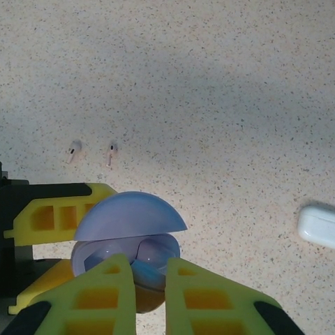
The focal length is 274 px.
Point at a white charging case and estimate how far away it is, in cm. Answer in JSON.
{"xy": [325, 226], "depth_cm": 32.8}
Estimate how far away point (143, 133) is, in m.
0.40
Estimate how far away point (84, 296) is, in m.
0.07
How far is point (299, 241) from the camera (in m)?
0.35
